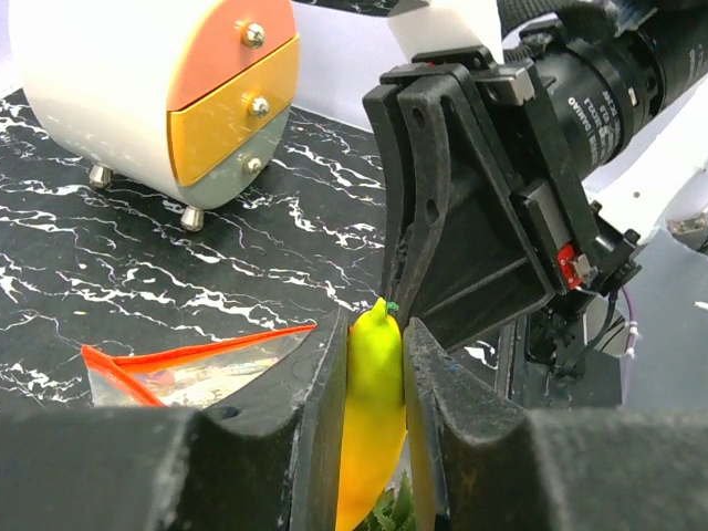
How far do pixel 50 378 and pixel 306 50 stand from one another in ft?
1.889

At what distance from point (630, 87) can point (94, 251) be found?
0.512 meters

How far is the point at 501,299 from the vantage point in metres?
0.193

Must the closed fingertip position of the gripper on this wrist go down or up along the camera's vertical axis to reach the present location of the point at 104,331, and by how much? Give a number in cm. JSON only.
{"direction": "down", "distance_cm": 4.2}

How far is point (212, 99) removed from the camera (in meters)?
0.445

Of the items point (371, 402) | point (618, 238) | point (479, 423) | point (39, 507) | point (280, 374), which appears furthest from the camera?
point (618, 238)

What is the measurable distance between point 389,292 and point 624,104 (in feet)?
0.373

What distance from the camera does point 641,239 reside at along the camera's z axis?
44.4 cm

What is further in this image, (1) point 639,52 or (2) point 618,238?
(2) point 618,238

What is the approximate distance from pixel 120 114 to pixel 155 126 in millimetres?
37

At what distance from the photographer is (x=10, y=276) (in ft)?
1.574

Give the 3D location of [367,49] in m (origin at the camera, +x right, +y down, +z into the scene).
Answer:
(0.022, -0.328, 0.726)

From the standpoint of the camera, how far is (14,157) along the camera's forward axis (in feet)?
1.930

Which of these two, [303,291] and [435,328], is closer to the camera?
[435,328]

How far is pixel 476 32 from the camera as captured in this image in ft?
0.493

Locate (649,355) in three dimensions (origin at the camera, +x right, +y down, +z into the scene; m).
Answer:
(0.361, 0.110, 0.557)

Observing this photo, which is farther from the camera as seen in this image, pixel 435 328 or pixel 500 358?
pixel 500 358

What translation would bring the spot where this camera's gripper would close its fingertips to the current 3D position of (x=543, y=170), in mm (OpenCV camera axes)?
(59, -53, 14)

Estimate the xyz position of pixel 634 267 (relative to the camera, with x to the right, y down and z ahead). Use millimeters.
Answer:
(285, 2, 467)

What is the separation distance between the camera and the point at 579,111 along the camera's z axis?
0.167 meters

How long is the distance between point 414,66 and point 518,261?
0.276 feet

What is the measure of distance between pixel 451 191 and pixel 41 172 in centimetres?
58.2

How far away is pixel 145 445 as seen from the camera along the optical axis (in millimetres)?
35

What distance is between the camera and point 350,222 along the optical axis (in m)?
0.617

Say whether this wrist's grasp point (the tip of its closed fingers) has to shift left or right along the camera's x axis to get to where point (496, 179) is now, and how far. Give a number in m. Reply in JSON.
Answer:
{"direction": "right", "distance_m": 0.042}

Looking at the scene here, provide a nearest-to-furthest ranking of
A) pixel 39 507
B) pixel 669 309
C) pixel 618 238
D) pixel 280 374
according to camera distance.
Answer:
pixel 39 507 → pixel 280 374 → pixel 618 238 → pixel 669 309

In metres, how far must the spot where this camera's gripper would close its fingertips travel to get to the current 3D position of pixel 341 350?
0.021
